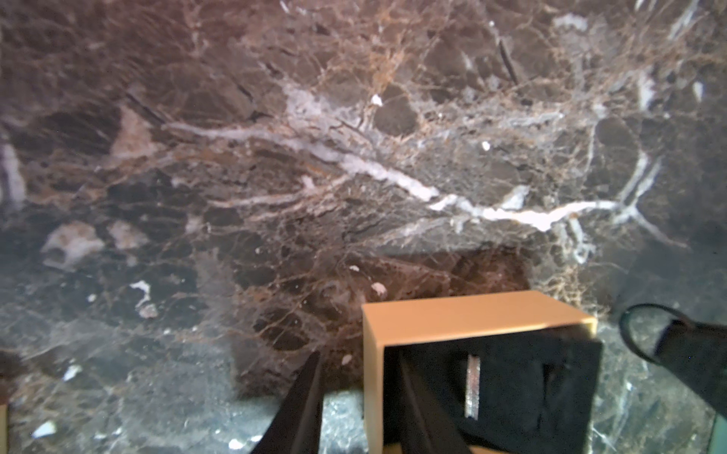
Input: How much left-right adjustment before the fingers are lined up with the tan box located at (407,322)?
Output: 0.7in right.
